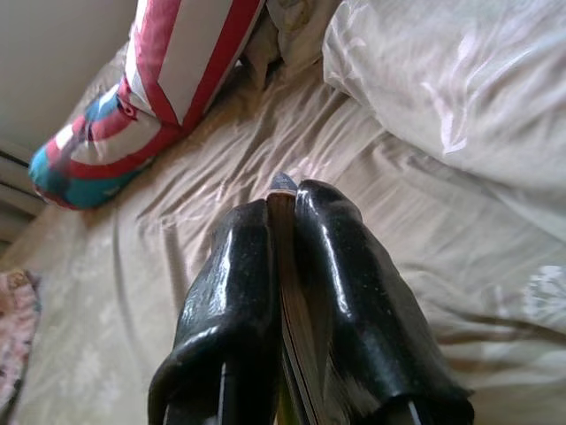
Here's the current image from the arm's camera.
The spot at (156,188) and the spot at (264,14): which is further from the camera? Tell me briefly.
Answer: The spot at (156,188) is farther.
Which of the spot at (58,181) and the spot at (277,204) is the camera farther from? Tell me briefly.
Answer: It's the spot at (58,181).
Tell me the distance between the spot at (264,14) and the spot at (277,204). Tell me briefly.
Answer: About 64.4 cm apart.
Could you figure out which of the spot at (450,36) and the spot at (24,299) is farther away? Tell me briefly.
Answer: I'd go with the spot at (24,299).
